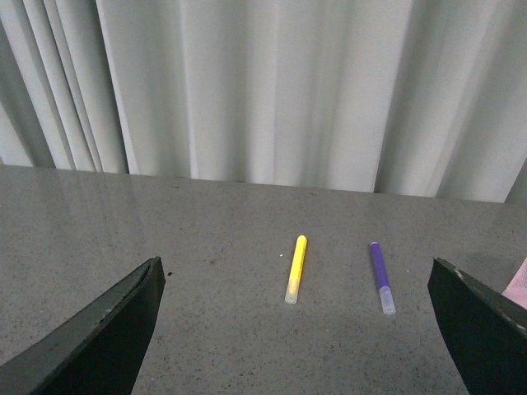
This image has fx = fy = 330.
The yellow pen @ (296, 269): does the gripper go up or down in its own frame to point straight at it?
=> down
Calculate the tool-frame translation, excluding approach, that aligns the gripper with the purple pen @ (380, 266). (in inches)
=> right 6.5, down 10.0
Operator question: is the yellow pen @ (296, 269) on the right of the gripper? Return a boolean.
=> True
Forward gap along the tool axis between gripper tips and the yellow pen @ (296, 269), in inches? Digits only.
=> 11.1
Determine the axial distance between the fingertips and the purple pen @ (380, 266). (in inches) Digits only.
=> 11.6
